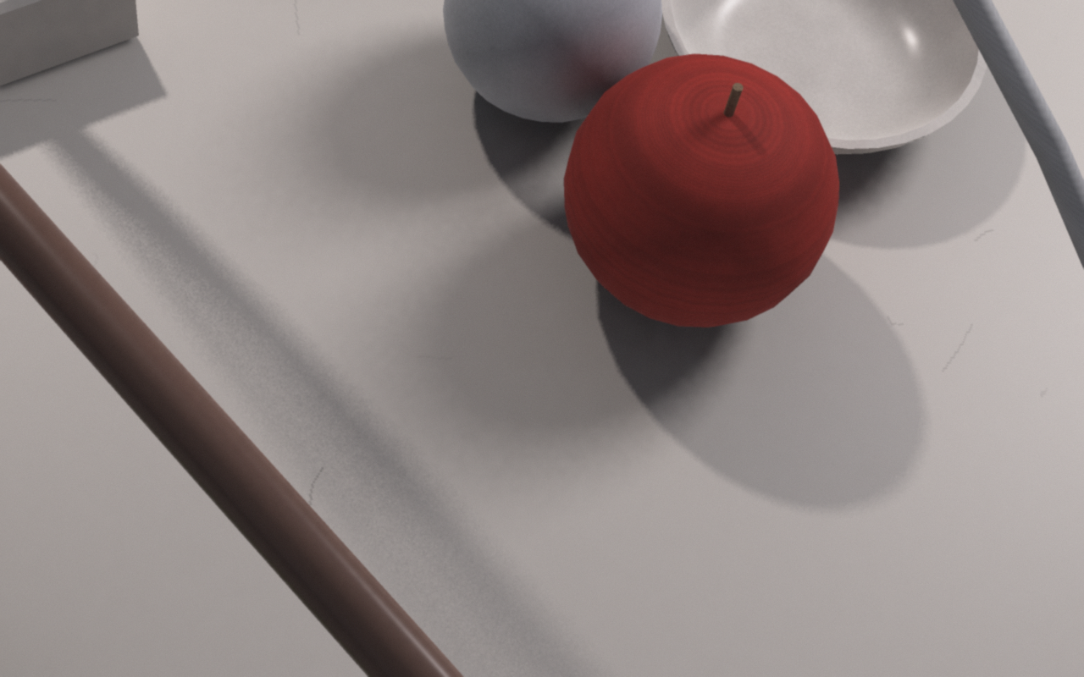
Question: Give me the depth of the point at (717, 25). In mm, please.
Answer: 530

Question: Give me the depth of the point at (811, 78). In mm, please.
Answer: 526

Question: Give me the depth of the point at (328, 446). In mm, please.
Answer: 446

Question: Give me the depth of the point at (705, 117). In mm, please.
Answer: 433

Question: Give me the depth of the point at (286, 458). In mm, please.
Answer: 443

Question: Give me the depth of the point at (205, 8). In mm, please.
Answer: 514

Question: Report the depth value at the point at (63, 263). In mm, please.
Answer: 217

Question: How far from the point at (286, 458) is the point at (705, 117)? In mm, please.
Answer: 134

